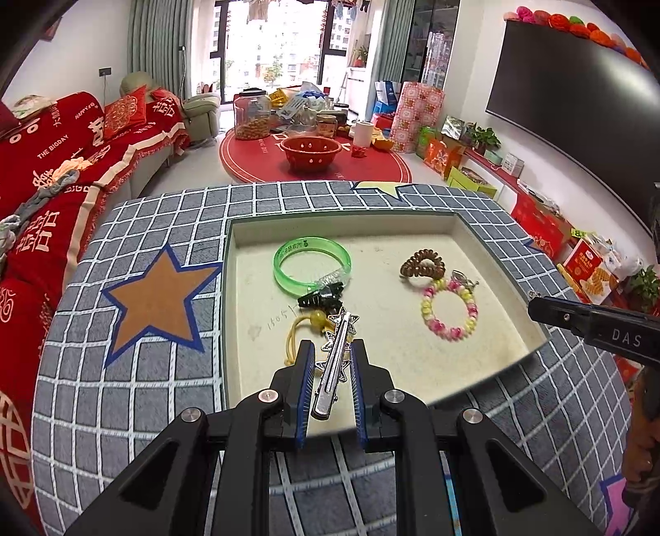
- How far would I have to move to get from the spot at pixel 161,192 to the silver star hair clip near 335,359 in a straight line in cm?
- 184.1 centimeters
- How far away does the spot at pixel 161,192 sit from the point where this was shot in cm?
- 137.9 centimeters
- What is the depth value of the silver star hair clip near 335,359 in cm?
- 12.7 centimeters
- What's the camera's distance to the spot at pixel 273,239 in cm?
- 27.2 centimeters
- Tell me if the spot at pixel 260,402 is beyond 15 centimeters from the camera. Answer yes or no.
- no
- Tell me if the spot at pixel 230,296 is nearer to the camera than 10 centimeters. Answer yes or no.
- no
